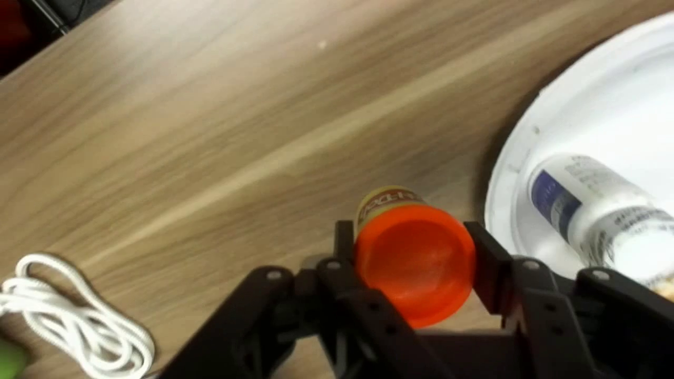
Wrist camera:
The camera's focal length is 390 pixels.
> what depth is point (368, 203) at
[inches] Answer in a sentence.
The distance between the lens and point (368, 203) is 7.2 in.
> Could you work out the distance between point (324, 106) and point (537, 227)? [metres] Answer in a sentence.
A string stretched from point (324, 106) to point (537, 227) would measure 0.171 m.
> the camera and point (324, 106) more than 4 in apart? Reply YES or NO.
YES
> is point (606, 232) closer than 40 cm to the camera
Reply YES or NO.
YES
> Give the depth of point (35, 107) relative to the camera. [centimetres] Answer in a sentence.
Seen from the camera, point (35, 107) lies at a depth of 24.4 cm.
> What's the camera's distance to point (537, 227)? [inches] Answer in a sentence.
The distance from the camera to point (537, 227) is 10.7 in.
